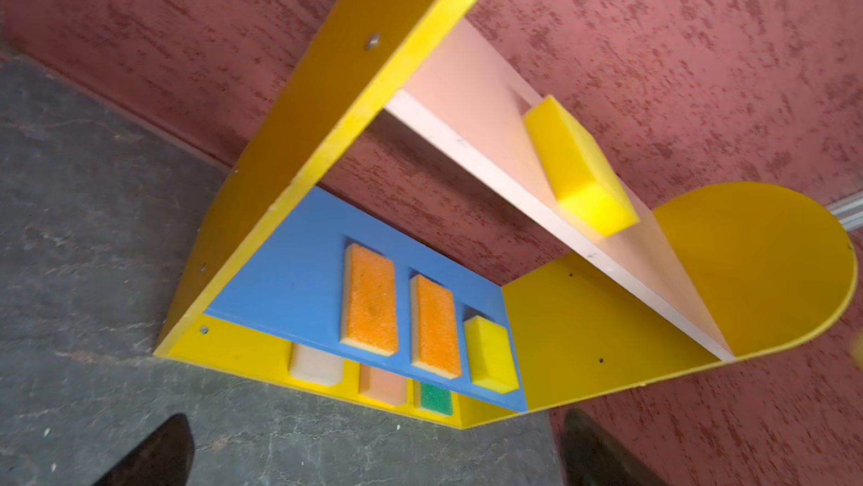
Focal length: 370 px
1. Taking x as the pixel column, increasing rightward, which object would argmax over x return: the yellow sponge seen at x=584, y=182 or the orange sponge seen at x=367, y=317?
the yellow sponge
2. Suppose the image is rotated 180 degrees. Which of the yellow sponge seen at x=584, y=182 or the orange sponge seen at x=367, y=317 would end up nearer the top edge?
the orange sponge
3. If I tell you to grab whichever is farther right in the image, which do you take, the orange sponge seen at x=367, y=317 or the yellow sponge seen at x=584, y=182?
the yellow sponge
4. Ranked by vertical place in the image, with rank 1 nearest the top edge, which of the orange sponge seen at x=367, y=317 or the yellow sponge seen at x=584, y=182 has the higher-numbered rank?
the orange sponge
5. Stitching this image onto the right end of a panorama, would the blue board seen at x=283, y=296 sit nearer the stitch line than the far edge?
yes
